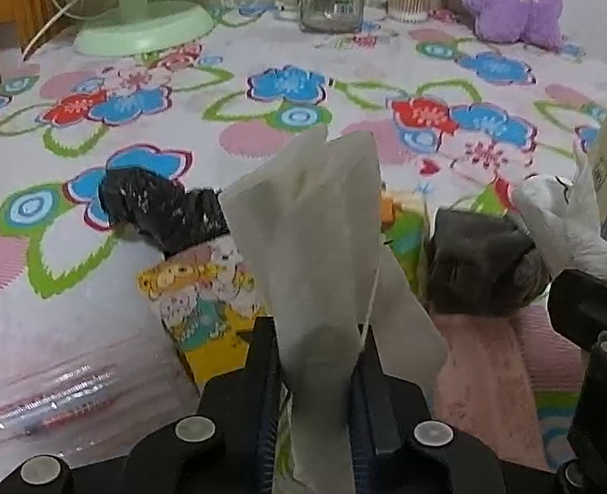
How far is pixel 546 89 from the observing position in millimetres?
430

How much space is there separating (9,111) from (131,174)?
26.9 cm

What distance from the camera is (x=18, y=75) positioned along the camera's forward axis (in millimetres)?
470

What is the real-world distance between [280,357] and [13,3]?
2.330 feet

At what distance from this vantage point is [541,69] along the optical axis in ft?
1.541

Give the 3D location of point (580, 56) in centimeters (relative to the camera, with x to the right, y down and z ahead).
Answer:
(34.2, -22.7, 52.0)

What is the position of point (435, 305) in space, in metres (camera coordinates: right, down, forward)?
(0.056, 0.025, 0.209)

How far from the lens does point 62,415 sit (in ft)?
0.550

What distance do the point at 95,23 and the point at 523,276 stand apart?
55.4cm

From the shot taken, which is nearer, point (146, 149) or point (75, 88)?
point (146, 149)

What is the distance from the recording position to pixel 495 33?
20.64 inches

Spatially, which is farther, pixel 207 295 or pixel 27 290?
pixel 27 290

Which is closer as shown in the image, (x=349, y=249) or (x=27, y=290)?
(x=349, y=249)

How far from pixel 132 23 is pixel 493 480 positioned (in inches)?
22.99

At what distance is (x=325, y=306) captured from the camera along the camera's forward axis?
0.329 feet

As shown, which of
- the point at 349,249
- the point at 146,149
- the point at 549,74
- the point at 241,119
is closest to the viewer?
the point at 349,249

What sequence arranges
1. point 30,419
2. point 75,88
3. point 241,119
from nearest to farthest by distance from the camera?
point 30,419, point 241,119, point 75,88

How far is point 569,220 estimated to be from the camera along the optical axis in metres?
0.140

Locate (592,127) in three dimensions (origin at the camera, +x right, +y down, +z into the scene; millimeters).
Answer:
(248, -97, 371)

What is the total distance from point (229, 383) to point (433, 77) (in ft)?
1.349

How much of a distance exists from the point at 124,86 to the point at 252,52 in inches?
5.43

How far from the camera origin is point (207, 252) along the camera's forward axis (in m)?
0.222

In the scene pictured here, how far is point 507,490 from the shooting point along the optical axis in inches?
2.70
